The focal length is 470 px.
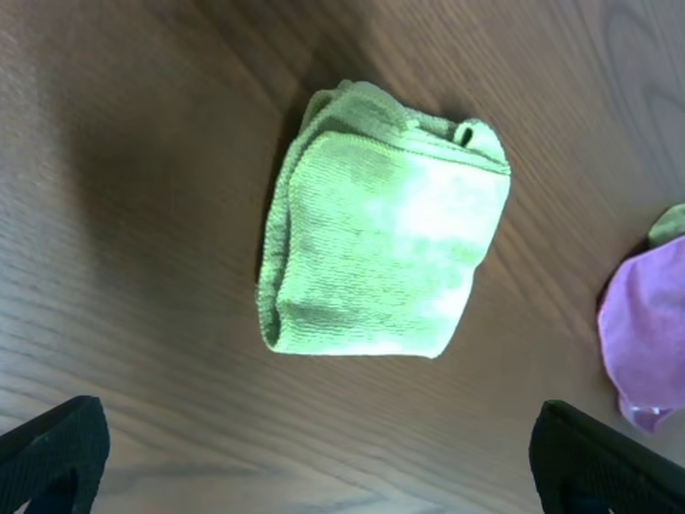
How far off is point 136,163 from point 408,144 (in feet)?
0.43

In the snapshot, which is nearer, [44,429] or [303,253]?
[44,429]

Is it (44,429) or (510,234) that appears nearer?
(44,429)

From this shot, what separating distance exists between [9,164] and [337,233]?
148 millimetres

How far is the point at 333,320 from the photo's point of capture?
23.5 centimetres

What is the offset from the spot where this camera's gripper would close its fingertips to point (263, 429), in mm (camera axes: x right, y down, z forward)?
(-39, 64, 167)

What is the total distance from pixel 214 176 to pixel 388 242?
0.10 m

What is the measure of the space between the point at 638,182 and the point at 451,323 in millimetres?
309

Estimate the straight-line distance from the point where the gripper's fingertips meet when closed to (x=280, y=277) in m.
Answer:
0.14

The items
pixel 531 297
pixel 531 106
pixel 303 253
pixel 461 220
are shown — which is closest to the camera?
pixel 303 253

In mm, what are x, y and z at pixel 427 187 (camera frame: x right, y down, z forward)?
(46, -38, 256)

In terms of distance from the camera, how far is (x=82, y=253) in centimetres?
19.1

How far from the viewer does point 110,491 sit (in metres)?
0.22

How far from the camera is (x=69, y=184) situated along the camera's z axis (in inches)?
7.25

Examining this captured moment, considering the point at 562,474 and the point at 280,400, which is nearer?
the point at 562,474

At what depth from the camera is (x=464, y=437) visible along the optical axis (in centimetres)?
37.8

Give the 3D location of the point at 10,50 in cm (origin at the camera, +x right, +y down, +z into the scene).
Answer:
(-12.5, -7.8, 16.5)

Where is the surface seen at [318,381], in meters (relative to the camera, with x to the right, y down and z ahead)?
(-0.015, 0.075, 0.280)

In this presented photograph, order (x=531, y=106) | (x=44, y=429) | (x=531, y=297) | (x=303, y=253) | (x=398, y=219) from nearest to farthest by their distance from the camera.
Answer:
(x=44, y=429) < (x=303, y=253) < (x=398, y=219) < (x=531, y=106) < (x=531, y=297)

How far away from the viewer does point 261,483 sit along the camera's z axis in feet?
0.88

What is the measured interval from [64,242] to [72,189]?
0.02m

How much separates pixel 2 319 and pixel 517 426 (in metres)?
0.40

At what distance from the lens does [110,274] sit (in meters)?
0.20

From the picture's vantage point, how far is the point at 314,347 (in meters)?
0.22

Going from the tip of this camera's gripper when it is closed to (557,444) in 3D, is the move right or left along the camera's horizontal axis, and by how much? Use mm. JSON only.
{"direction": "right", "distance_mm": 47}

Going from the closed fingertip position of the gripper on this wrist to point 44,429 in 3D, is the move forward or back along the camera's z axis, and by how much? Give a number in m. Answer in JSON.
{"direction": "back", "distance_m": 0.021}

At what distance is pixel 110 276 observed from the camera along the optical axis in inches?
7.87
